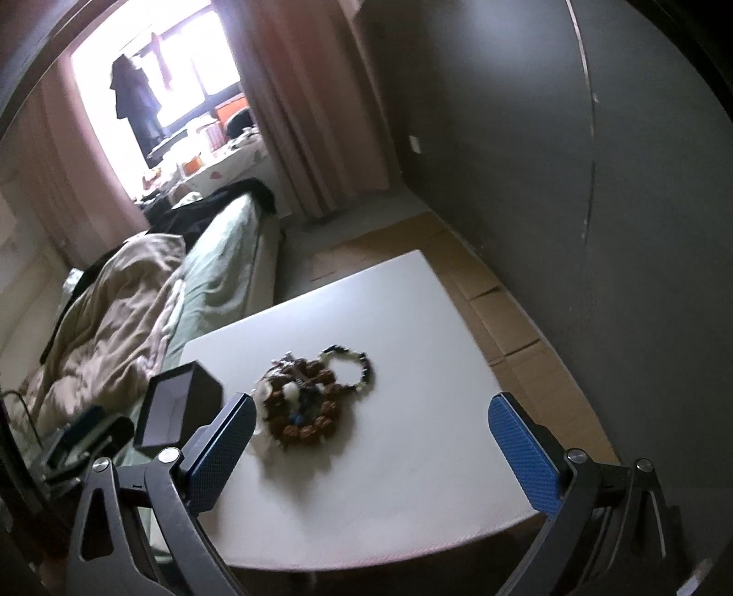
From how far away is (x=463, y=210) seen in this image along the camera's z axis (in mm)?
967

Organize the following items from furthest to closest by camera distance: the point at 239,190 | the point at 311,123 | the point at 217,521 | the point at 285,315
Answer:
the point at 311,123, the point at 239,190, the point at 285,315, the point at 217,521

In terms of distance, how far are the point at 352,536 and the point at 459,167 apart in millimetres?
1007

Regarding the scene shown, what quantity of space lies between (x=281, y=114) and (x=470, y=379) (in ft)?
5.01

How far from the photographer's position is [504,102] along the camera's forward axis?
1.465ft

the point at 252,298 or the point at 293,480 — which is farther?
the point at 252,298

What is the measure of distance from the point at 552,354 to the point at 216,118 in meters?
2.72

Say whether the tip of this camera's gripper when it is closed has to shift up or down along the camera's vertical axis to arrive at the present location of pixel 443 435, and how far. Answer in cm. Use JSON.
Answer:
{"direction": "down", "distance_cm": 6.4}

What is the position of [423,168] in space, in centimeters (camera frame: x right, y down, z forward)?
(25.0, -69.5, 119.7)

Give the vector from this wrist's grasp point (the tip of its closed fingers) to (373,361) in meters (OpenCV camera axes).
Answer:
(0.002, 0.012, 0.165)

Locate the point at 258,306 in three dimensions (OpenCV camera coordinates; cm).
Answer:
(-36.5, -3.0, 86.8)

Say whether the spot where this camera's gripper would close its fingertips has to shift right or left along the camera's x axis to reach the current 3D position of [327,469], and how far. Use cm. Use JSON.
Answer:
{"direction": "left", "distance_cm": 4.0}

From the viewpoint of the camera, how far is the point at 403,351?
0.29 m

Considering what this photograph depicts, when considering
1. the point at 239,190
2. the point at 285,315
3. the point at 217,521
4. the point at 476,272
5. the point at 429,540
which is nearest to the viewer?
the point at 429,540

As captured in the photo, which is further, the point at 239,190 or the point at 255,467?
the point at 239,190

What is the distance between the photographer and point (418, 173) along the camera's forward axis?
4.269 ft

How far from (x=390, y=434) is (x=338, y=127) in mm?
1555

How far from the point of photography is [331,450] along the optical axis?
237 millimetres

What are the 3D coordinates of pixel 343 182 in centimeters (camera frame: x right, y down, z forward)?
(-15.7, -77.4, 150.9)

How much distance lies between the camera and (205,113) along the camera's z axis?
166.2 cm

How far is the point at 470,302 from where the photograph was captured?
87.7cm

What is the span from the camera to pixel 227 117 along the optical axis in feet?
5.50

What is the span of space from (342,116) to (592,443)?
1.71 m

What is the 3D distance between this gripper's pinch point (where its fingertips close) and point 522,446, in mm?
73

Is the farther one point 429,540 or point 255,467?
point 255,467

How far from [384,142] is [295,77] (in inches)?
25.48

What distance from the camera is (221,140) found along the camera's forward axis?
1.76 meters
